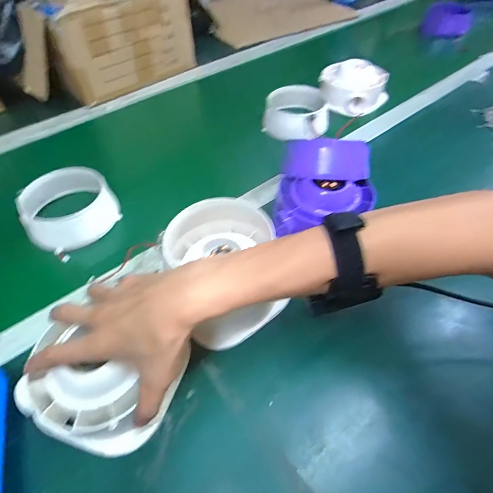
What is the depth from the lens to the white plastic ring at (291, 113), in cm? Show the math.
Edge pixels: (262, 115), (329, 115)
Physical span parallel to the image plane ≈ 12.9 cm
Apparent span = 329 − 262 = 67 px
Focal length ≈ 330 px
Distance from the camera = focal length × physical span / apparent span = 330 × 12.9 / 67 = 63.5 cm
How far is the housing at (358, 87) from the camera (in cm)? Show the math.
Edge pixels: (318, 77), (389, 77)
Physical span parallel to the image plane ≈ 14.7 cm
Apparent span = 389 − 318 = 71 px
Distance from the camera = focal length × physical span / apparent span = 330 × 14.7 / 71 = 68.3 cm
